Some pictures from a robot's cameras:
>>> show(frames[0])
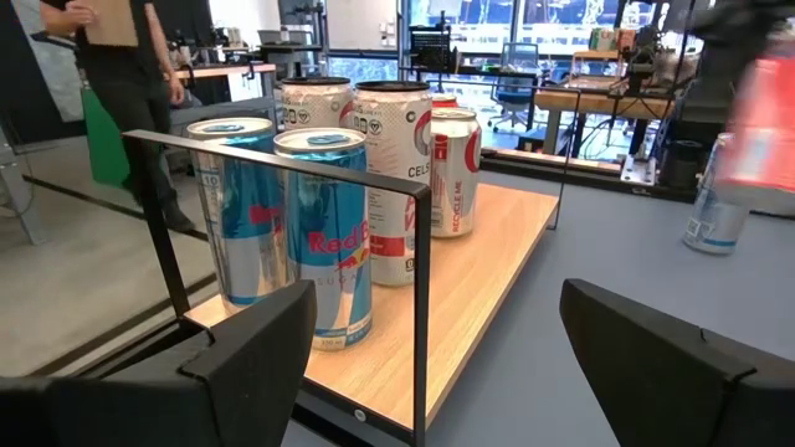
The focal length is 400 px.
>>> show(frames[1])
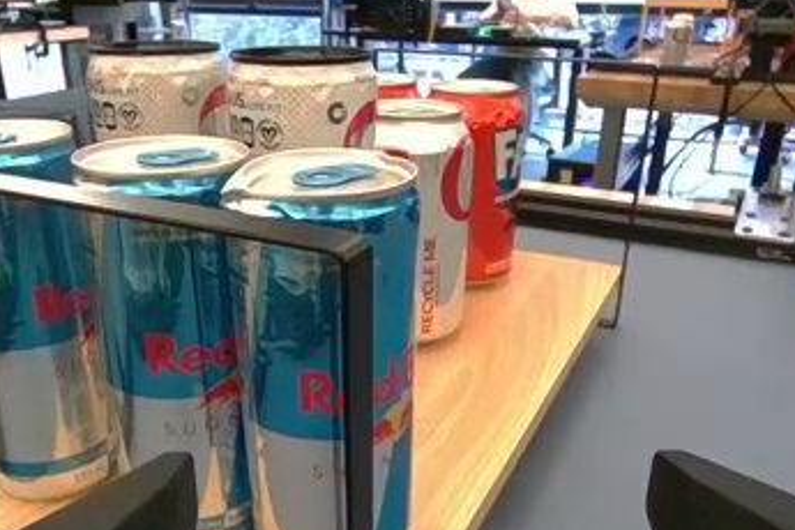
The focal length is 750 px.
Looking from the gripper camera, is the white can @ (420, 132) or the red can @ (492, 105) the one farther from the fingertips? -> red can
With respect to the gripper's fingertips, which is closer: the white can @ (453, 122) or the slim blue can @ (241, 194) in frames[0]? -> slim blue can
